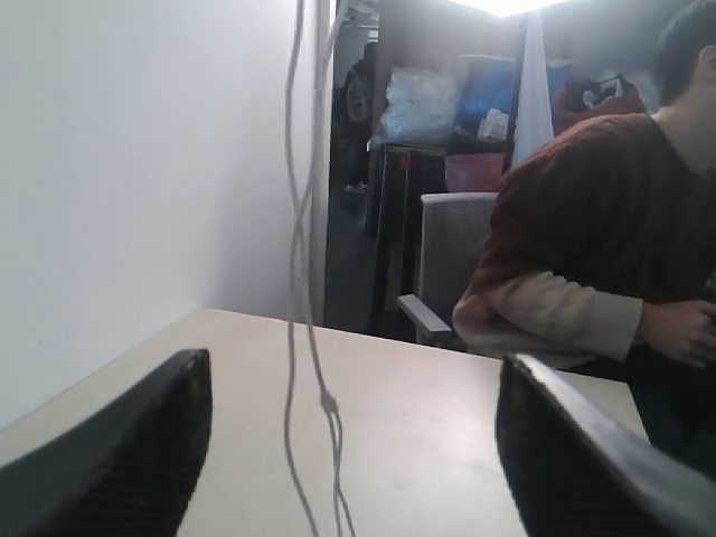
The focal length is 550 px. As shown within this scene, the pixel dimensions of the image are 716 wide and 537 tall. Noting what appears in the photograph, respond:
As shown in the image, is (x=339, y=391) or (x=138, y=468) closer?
(x=138, y=468)

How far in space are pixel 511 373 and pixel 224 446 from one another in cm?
55.0

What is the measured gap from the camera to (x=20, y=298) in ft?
1.961

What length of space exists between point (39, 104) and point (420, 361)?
57.4 centimetres

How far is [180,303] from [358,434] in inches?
16.58

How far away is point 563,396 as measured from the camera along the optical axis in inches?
3.82

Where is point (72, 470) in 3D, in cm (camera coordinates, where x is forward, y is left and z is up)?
(7.1, 3.6, -2.9)

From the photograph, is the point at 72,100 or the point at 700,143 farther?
the point at 700,143

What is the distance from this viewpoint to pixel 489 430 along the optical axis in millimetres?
647

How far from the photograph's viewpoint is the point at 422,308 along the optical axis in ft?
3.796

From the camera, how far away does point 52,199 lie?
0.619 meters

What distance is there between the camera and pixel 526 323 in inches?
35.40

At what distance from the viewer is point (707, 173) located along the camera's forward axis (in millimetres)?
859

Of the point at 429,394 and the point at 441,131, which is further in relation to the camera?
the point at 441,131

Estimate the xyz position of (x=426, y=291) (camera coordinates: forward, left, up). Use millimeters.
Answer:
(1178, -152, -103)

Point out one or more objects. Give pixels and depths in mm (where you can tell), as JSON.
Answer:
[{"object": "person", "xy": [594, 223], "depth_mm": 871}, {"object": "white earphone cable", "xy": [293, 358]}, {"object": "grey chair", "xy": [448, 252], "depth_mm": 1208}]

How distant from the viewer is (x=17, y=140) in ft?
1.850

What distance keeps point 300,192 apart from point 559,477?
4.326 feet
